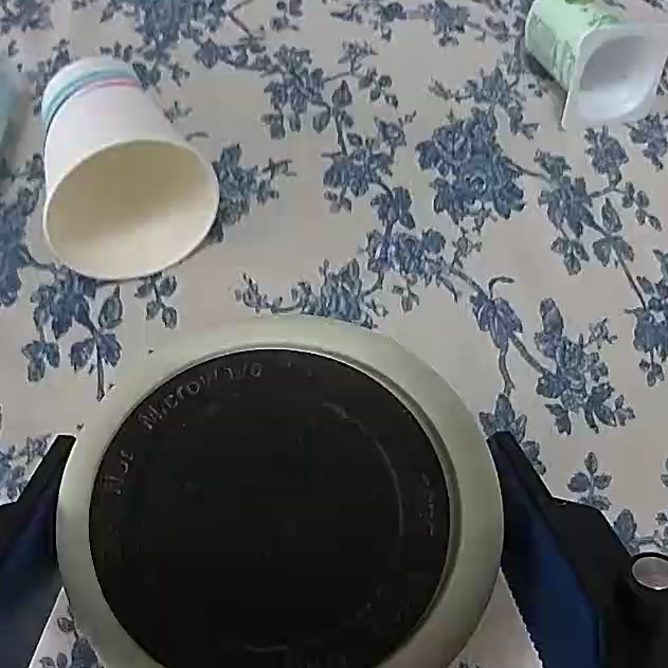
For the beige cup seen at x=278, y=530 to end up where the white paper cup seen at x=120, y=181 is, the camera-frame move is 6.2 cm left, 7.2 cm up and 15.1 cm forward.
The side of the image the beige cup seen at x=278, y=530 must move toward to reach the green-white yogurt cup seen at x=601, y=54 is the right.
the depth move for the green-white yogurt cup seen at x=601, y=54 to reach the beige cup seen at x=278, y=530, relative to the camera, is closer
